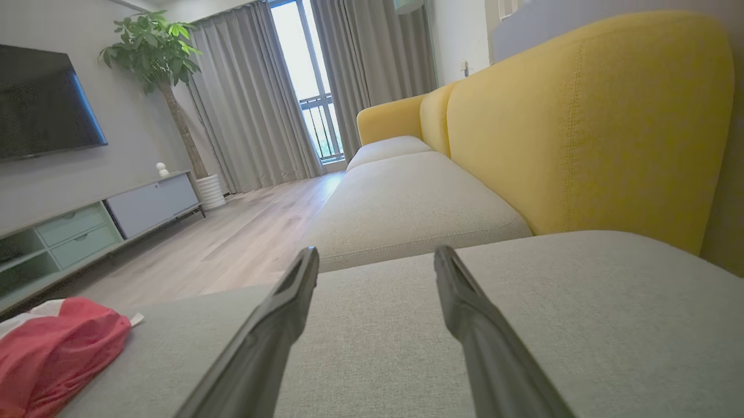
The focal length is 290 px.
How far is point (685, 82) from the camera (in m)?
0.429
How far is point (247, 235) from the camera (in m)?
2.020
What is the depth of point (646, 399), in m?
0.194
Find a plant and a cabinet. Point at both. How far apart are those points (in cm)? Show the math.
Plant: at (151, 53), depth ≈ 252.7 cm
Cabinet: at (116, 215), depth ≈ 196.9 cm
Gap in the image plane ≈ 154.4 cm
Depth gap = 252.7 − 196.9 = 55.8 cm
Total distance = √(gap in the image plane² + depth gap²) = √(154.4² + 55.8²) = 164.2 cm
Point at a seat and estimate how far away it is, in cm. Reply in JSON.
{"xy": [378, 348], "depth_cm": 28.6}
